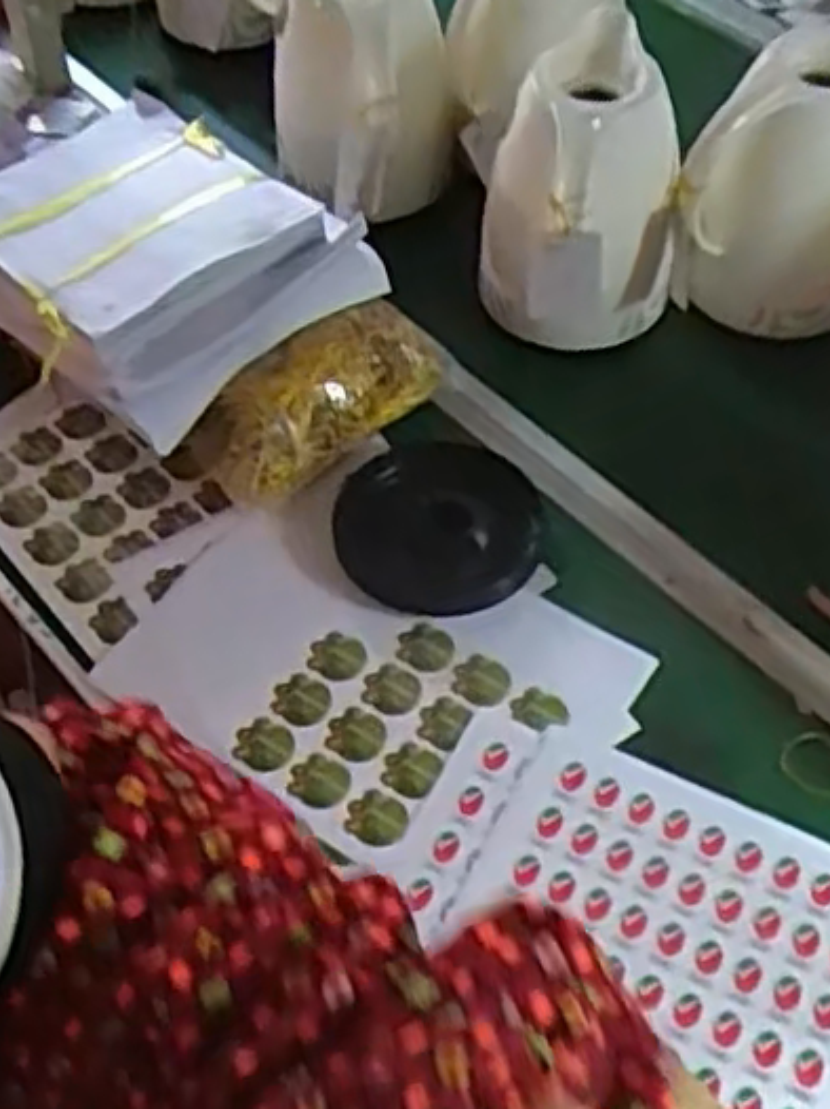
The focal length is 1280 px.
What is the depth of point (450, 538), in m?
0.868
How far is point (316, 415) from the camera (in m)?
0.872
